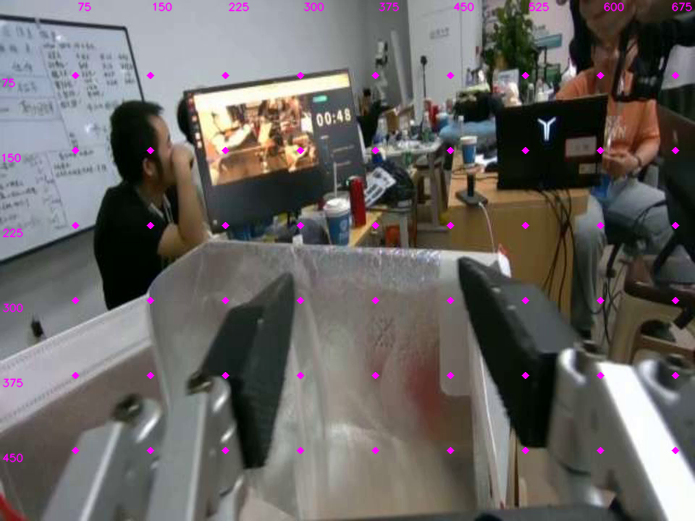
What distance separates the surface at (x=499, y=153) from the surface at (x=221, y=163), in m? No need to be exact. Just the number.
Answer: 1.0
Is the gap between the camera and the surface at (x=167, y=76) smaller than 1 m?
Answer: No
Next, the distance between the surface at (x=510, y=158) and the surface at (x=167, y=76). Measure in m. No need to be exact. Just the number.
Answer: 2.5
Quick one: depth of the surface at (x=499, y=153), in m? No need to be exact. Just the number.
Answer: 1.3
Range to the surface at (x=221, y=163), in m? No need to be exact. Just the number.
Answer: 1.2
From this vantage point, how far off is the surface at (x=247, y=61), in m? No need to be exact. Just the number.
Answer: 3.5
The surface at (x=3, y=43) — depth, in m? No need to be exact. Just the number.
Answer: 1.8
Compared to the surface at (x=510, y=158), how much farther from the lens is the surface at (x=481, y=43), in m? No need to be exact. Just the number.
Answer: 3.8
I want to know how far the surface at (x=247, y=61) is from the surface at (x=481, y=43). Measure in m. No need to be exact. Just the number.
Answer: 3.5
